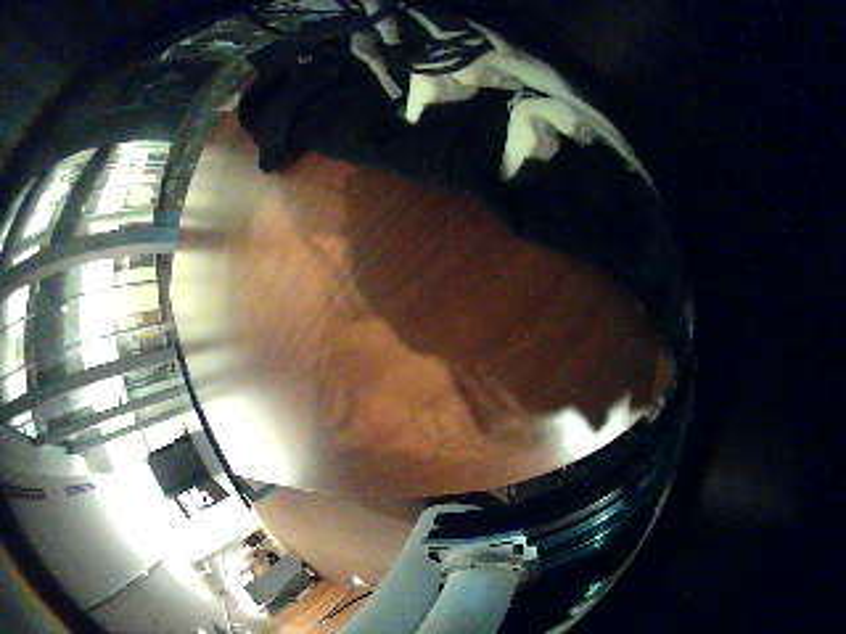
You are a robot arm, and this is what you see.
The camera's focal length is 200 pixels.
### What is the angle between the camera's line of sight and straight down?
15°

